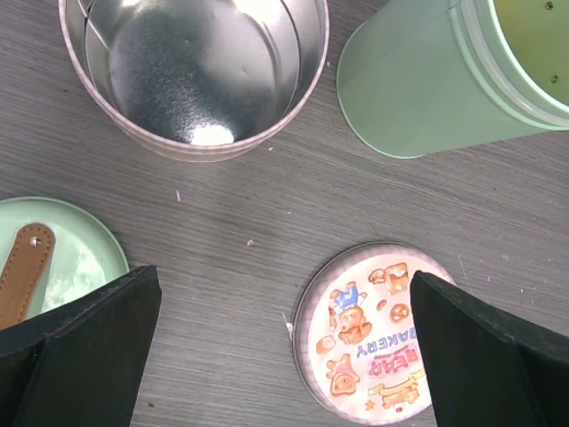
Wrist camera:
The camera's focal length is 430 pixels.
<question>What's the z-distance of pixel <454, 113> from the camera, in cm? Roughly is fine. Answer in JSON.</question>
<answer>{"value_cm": 21}</answer>
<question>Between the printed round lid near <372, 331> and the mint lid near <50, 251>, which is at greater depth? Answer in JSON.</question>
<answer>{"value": "printed round lid"}</answer>
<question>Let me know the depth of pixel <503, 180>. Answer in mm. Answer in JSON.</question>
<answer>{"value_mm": 340}</answer>
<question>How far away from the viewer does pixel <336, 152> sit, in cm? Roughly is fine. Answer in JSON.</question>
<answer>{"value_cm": 31}</answer>
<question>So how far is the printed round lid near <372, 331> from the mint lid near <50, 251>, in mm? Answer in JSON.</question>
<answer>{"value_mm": 213}</answer>
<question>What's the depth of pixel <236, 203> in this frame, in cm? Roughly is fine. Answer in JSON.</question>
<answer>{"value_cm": 29}</answer>
